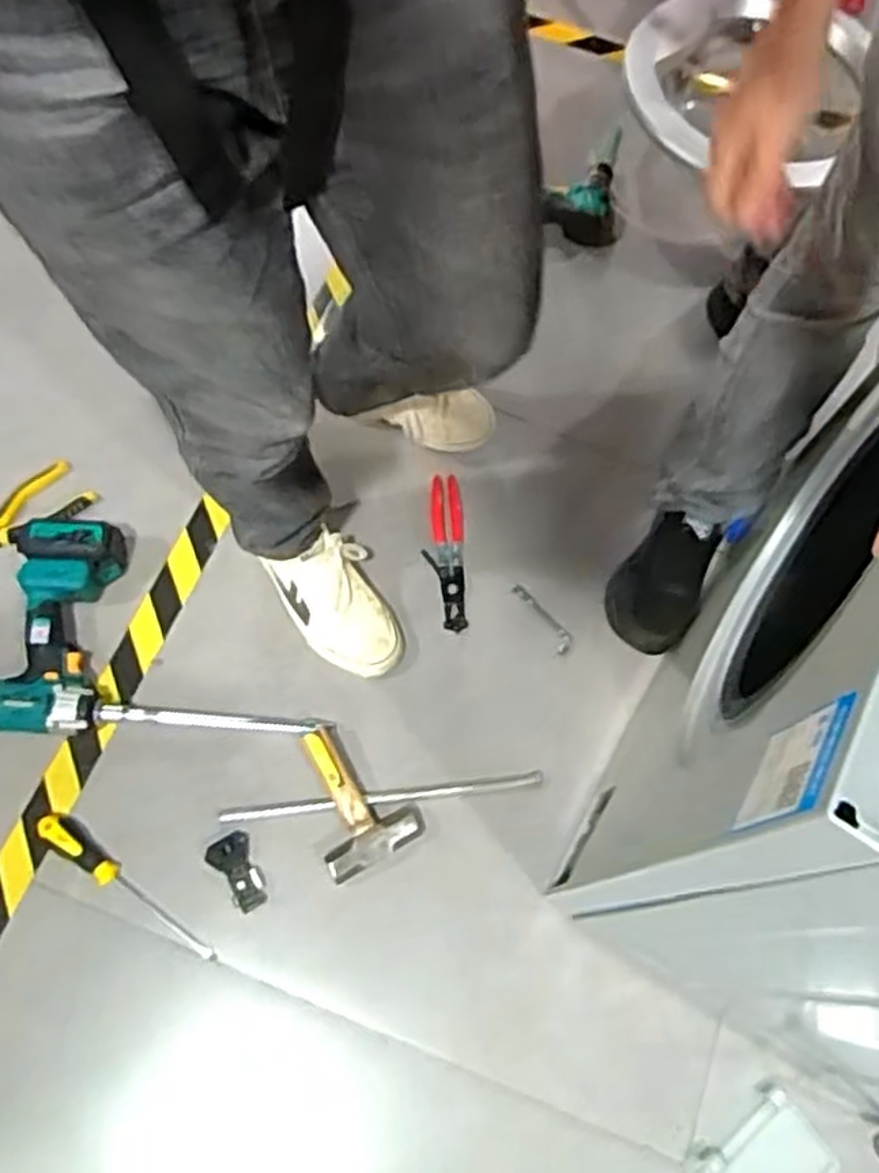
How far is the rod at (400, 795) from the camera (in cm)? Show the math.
Edges: (219, 819), (543, 778)
Physical size parallel to the image plane ≈ 38.5 cm
Size in pixels = √((543 − 219)² + (819 − 778)²) = 327 px
Focal length ≈ 890 px
Distance = focal length × physical size / size in pixels = 890 × 38.5 / 327 = 104.8 cm
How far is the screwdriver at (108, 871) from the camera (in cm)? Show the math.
Edges: (36, 828), (217, 956)
Physical size parallel to the image plane ≈ 24.7 cm
Size in pixels = √((217 − 36)² + (956 − 828)²) = 222 px
Distance = focal length × physical size / size in pixels = 890 × 24.7 / 222 = 99.0 cm
